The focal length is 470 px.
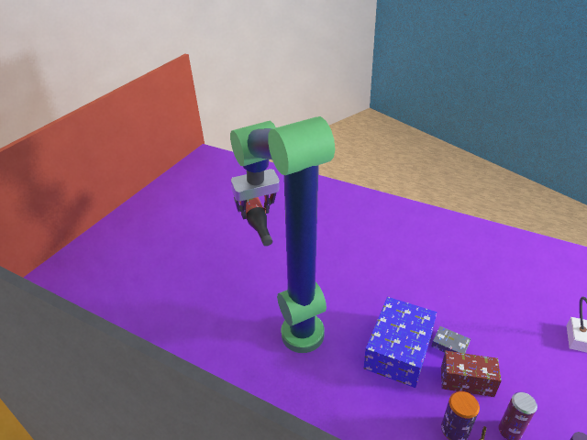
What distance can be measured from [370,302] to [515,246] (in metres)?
0.58

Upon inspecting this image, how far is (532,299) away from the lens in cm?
143.9

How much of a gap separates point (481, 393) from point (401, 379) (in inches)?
7.90

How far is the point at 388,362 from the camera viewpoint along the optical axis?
3.964 ft

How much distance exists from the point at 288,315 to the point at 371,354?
0.24 meters

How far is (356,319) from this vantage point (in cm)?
140.6

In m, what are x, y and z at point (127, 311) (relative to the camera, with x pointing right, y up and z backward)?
(-0.518, -0.286, -1.466)

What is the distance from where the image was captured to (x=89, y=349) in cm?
83.2

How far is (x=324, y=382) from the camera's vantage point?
1246mm

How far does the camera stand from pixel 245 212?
4.533ft

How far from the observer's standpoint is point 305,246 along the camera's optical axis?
42.52 inches

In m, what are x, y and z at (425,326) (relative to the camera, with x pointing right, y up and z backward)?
(0.355, -0.288, -1.261)

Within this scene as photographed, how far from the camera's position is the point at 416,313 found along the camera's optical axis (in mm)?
1296

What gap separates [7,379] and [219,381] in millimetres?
1063

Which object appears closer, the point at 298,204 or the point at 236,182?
the point at 298,204

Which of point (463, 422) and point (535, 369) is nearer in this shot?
point (463, 422)

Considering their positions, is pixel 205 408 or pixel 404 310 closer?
pixel 205 408

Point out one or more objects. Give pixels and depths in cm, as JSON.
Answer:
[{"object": "box", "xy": [470, 373], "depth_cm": 116.7}, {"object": "can", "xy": [517, 415], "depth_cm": 104.1}]
